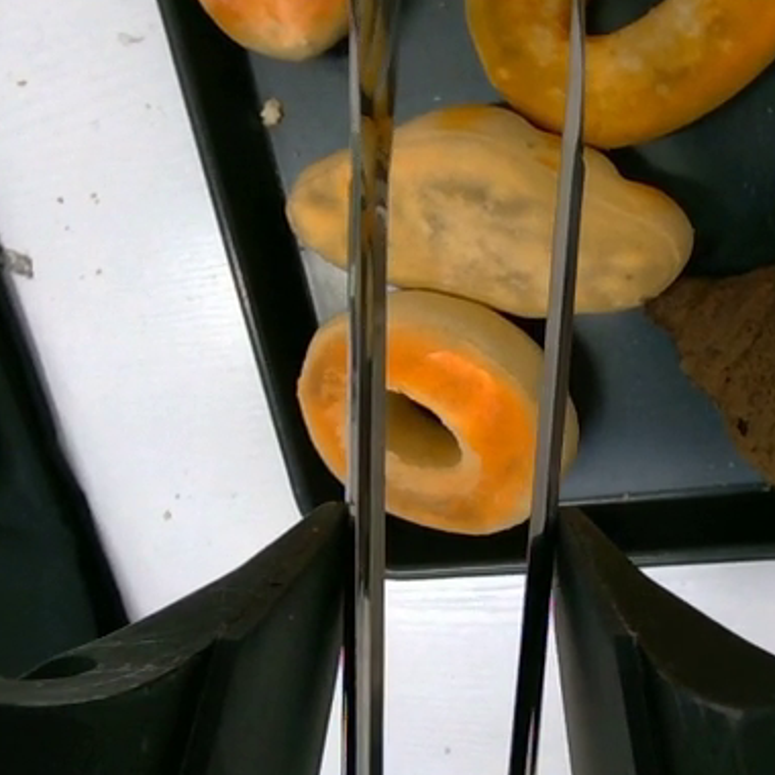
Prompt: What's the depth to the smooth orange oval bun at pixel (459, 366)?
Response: 24.8 centimeters

